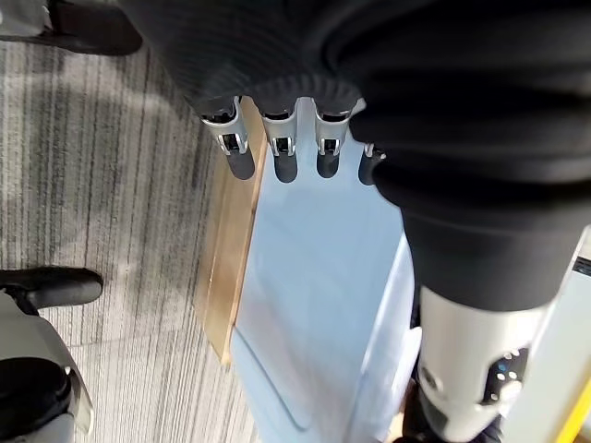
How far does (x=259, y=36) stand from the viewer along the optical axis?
6.1 centimetres

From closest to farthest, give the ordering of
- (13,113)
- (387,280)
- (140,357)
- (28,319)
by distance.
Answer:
(387,280) → (28,319) → (13,113) → (140,357)

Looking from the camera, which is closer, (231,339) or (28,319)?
(28,319)

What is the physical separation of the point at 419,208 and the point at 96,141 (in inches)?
23.68

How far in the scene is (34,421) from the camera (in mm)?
228

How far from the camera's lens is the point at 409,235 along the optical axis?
7.5cm

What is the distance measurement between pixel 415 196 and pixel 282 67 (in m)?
0.04

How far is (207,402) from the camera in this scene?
806 mm

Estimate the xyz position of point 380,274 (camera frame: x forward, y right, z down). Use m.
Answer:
(0.218, 0.060, 0.028)

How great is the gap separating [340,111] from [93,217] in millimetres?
571

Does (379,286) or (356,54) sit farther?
(379,286)

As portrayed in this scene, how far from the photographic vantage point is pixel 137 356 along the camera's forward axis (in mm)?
655

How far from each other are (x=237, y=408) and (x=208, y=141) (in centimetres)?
76.7

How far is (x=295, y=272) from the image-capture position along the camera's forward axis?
0.34 meters

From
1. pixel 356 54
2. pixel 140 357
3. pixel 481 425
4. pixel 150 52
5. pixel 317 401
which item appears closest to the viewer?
pixel 356 54

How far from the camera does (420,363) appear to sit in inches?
3.78

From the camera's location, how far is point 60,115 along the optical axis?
46.7 centimetres

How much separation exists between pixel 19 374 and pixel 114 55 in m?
0.48

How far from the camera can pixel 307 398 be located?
0.29 meters

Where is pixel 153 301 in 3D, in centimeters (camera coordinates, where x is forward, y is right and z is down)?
(63.9, -32.6, 13.9)

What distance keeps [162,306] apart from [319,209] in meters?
0.51

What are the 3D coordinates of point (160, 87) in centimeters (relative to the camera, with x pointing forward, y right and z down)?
(52.7, -25.7, -27.4)
